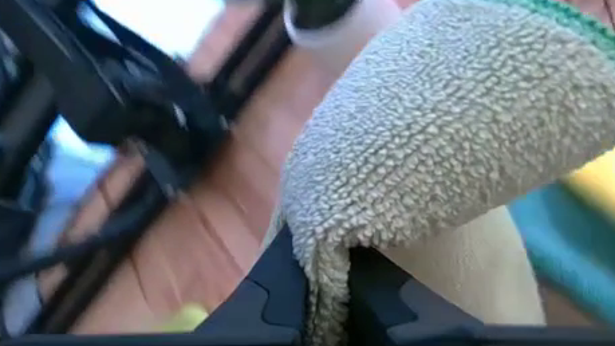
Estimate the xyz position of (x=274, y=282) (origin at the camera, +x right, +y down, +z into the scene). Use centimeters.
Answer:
(-0.6, 1.8, 7.4)

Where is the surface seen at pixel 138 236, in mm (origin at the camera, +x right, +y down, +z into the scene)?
(-223, 84, 561)

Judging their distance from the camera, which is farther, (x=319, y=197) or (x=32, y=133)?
(x=32, y=133)

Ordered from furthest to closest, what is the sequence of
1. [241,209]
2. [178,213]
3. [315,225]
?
[178,213] > [241,209] > [315,225]

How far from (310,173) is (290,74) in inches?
17.27

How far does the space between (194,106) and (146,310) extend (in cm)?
25.4

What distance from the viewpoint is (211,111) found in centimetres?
53.2

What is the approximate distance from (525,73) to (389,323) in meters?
0.058

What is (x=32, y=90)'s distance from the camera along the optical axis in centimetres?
79.5

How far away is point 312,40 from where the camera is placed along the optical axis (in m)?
0.412

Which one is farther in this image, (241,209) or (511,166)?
(241,209)

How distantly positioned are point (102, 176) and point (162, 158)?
0.182 m

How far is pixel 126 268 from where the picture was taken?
56.1cm

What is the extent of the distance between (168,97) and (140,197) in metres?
0.146

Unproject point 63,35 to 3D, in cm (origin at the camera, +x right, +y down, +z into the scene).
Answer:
(-26.1, -14.7, 44.6)

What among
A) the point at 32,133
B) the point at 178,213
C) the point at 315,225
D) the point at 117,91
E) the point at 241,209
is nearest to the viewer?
the point at 315,225

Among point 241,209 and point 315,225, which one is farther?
point 241,209

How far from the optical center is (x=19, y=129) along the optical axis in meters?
0.766

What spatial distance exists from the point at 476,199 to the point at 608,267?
0.170 metres

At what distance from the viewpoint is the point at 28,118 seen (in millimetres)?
767

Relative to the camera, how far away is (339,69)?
17.74 inches

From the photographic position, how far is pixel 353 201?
87 mm

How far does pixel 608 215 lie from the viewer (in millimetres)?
217
